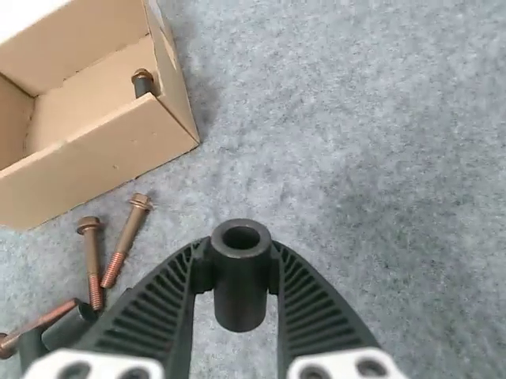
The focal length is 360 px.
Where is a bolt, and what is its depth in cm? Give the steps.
Pixel: (139, 201)
Edges: (111, 287), (143, 194)
Apparent size = sqrt((143 - 111)^2 + (287 - 194)^2) = 98 px
Physical size ≈ 7.3 cm
Distance = focal length * physical size / apparent size = 360 * 7.3 / 98 = 26.8 cm
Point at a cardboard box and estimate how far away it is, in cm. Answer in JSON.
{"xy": [77, 134], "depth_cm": 25.3}
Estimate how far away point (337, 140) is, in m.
0.262
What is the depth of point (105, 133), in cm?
25.7
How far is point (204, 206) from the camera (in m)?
0.275
